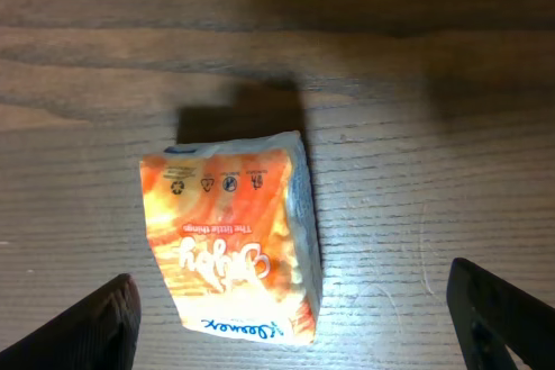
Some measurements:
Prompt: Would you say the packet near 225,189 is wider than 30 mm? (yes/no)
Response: yes

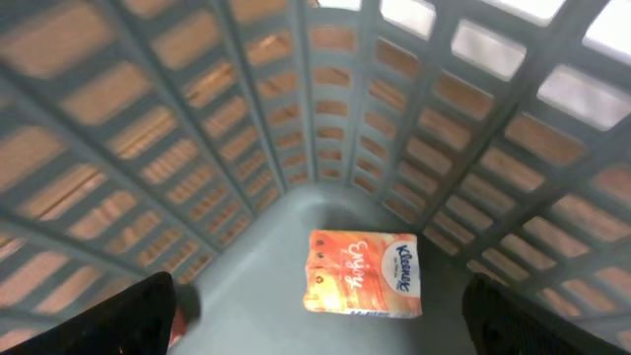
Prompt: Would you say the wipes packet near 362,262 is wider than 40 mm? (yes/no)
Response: yes

